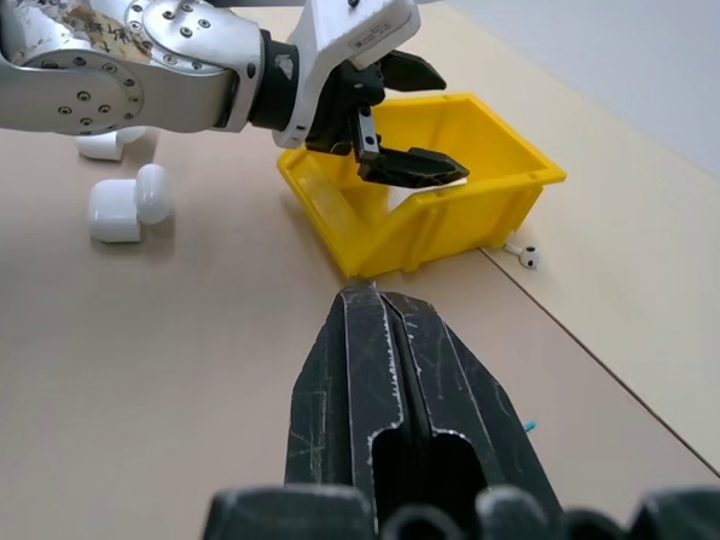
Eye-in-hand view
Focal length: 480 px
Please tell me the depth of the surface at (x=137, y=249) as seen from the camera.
30 cm

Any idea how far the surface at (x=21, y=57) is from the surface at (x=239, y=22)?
10 cm

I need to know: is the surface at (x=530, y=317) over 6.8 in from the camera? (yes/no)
Yes

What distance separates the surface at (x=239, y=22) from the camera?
25 cm

